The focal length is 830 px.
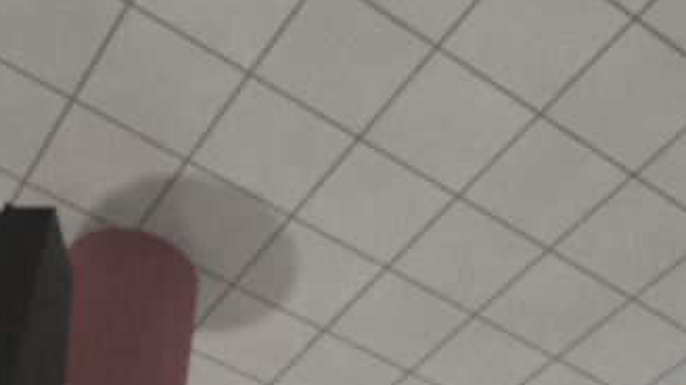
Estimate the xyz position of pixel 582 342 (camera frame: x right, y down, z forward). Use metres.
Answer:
(0.085, 0.053, 0.297)

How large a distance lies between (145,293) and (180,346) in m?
0.019

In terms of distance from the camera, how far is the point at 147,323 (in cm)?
24.3

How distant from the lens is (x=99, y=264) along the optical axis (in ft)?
0.839

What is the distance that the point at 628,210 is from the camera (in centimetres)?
25.9

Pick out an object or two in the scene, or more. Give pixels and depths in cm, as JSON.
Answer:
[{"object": "cup", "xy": [126, 373], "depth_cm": 22.6}]

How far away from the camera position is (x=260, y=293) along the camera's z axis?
0.946ft

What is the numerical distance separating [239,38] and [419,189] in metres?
0.073

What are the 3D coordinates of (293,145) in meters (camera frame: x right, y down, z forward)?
(-0.015, -0.014, 0.248)

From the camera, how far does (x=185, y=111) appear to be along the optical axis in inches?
9.55

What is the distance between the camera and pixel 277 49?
0.228 m

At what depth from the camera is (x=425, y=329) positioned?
296mm

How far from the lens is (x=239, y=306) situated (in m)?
0.293
